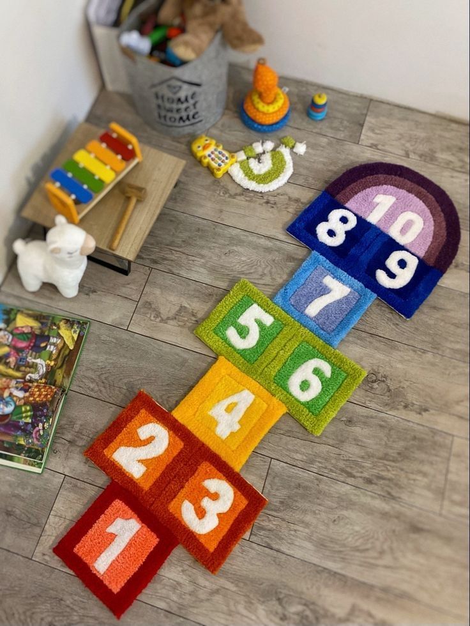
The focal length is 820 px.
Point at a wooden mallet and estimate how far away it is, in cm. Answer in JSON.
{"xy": [128, 213], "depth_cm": 209.5}
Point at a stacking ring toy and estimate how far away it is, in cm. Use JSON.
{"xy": [264, 115], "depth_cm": 231.2}
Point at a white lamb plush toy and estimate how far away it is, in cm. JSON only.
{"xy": [55, 258], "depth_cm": 201.2}
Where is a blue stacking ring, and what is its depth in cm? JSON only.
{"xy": [263, 126], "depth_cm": 233.5}
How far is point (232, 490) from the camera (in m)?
2.007
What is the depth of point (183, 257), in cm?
223.4
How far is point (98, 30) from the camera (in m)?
2.208
